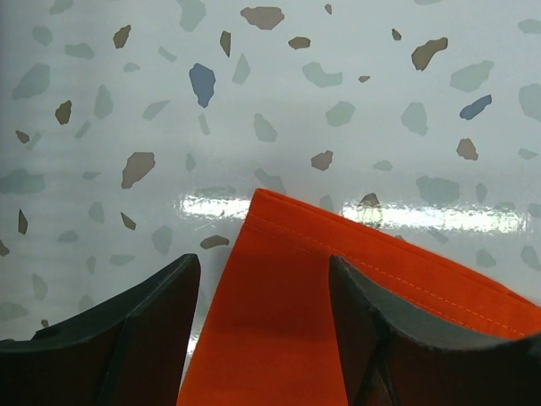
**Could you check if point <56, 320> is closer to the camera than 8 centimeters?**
No

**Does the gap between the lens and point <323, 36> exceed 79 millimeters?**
Yes

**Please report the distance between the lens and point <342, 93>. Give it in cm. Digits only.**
16.4

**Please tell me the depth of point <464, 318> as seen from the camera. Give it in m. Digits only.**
0.154

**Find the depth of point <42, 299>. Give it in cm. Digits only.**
18.0

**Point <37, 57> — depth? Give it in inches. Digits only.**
7.2

